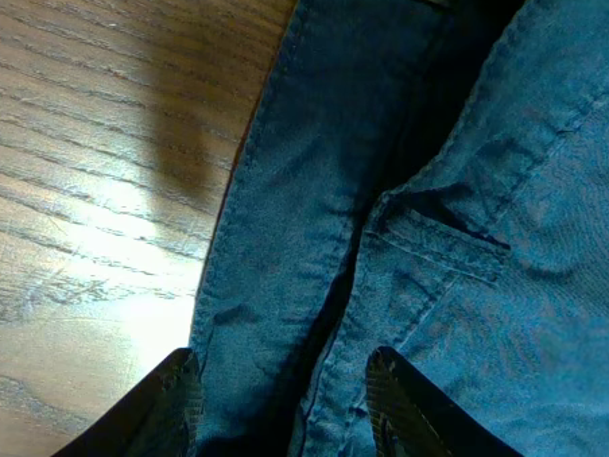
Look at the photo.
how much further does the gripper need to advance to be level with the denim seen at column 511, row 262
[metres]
About 0.047 m, forward only.

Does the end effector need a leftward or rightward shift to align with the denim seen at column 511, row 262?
For the denim seen at column 511, row 262, it's right.

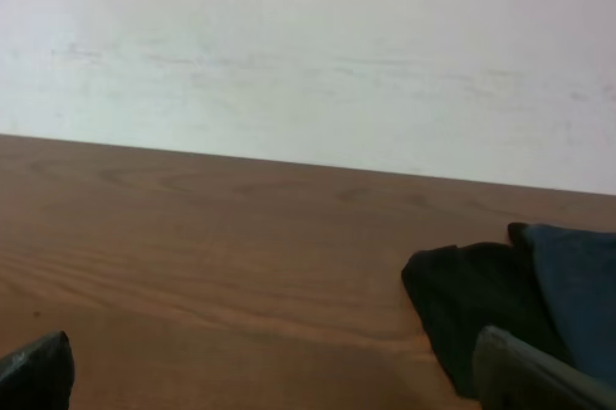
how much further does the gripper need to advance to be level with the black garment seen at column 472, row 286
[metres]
About 0.228 m, forward only.

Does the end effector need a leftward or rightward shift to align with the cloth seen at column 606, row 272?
For the cloth seen at column 606, row 272, it's right.

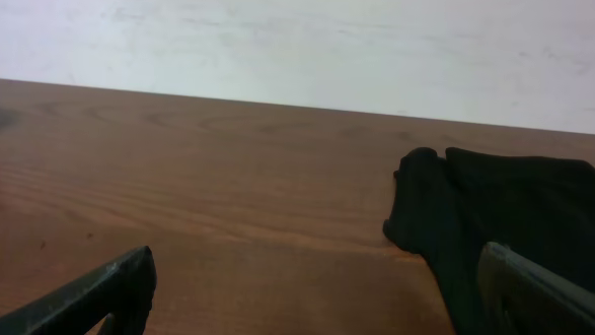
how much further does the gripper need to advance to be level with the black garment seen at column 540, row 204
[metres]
About 0.250 m, forward only.

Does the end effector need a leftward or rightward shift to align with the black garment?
For the black garment, it's right.

